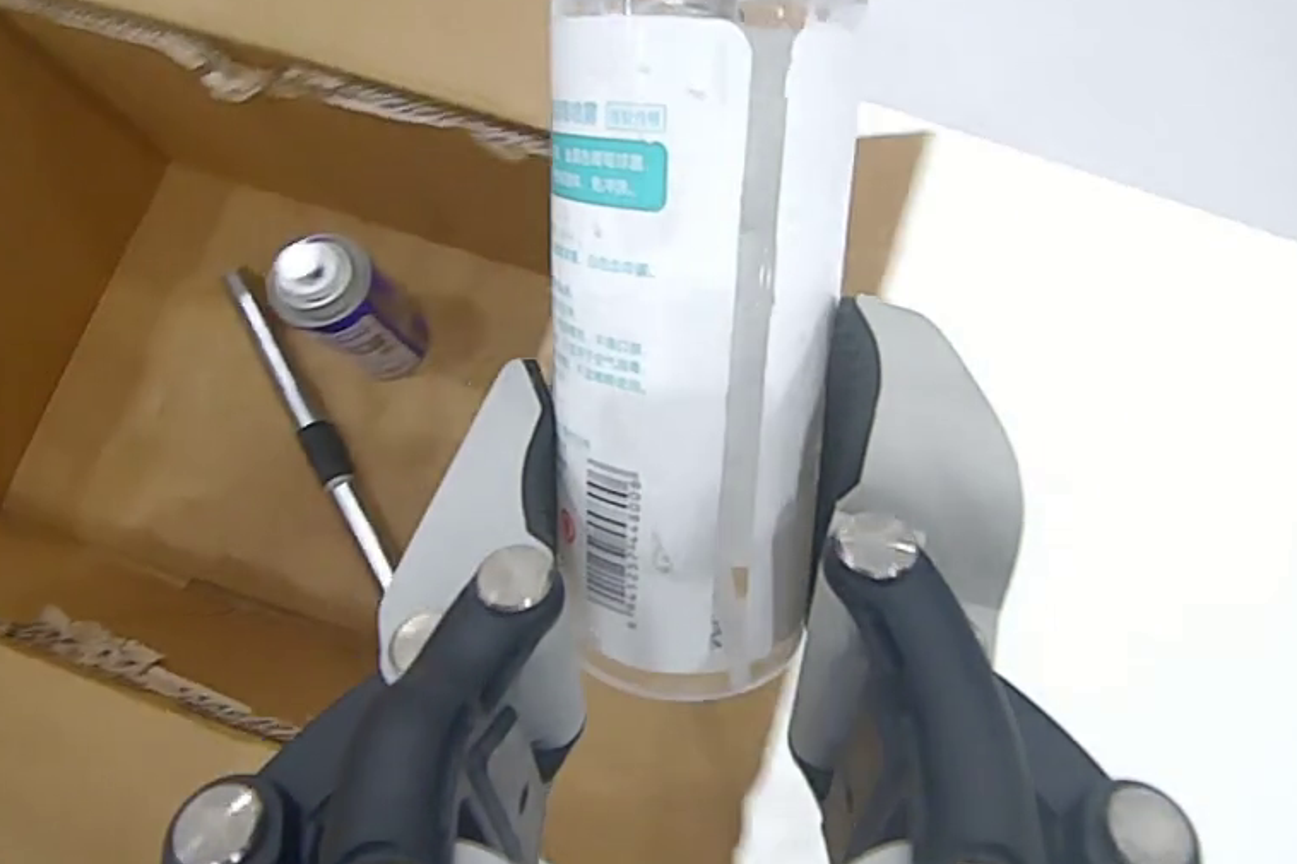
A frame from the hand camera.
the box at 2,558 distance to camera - 0.350 m
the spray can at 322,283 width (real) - 0.039 m
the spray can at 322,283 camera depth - 0.359 m
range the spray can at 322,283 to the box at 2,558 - 0.184 m
